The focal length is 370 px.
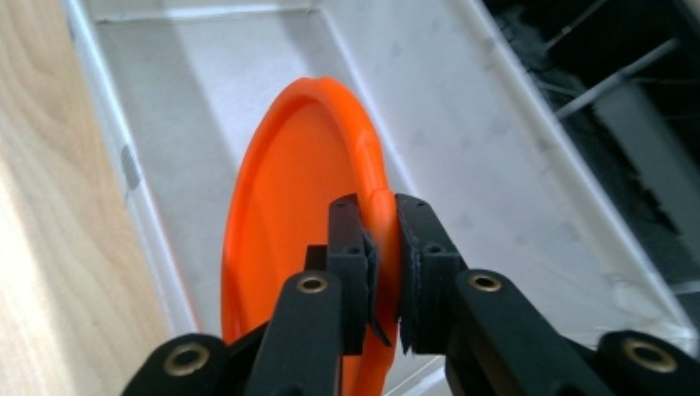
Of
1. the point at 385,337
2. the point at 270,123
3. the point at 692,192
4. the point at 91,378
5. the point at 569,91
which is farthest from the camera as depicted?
the point at 569,91

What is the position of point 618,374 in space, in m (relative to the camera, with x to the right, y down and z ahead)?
(0.040, 0.026, 0.054)

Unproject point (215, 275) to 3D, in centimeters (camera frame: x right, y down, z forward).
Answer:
(-12.0, 6.9, 32.5)

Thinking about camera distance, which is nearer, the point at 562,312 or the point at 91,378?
the point at 91,378

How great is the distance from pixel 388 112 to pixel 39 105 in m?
0.340

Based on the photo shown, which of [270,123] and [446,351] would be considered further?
[270,123]

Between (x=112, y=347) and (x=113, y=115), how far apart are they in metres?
0.215

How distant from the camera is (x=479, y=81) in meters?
0.317

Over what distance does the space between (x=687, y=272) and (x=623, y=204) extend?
0.405 m

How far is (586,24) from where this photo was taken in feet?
5.468

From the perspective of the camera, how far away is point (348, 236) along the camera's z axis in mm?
85

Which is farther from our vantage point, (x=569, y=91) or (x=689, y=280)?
(x=569, y=91)

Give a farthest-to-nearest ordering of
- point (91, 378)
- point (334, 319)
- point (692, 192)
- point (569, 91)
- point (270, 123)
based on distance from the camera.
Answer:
point (569, 91) → point (692, 192) → point (91, 378) → point (270, 123) → point (334, 319)

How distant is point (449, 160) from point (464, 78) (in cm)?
8.4

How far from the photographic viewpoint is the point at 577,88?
6.305 feet

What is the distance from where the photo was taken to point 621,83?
4.422 feet

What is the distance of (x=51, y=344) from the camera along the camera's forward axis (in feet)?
0.880

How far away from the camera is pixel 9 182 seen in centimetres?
29.4

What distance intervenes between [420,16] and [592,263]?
0.264 metres

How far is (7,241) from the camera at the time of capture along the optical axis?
0.279m

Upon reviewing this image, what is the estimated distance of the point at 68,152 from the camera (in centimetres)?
31.7

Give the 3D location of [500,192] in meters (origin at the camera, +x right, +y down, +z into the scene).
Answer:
(0.137, -0.005, 0.335)
